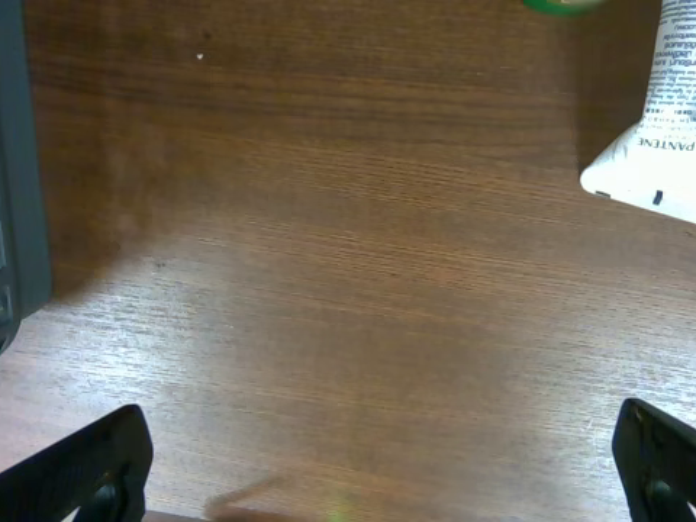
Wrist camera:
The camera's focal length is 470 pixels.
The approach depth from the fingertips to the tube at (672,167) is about 5.2 in.
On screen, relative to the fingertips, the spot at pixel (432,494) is lower.
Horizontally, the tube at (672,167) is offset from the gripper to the right.
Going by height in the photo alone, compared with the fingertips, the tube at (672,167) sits higher.
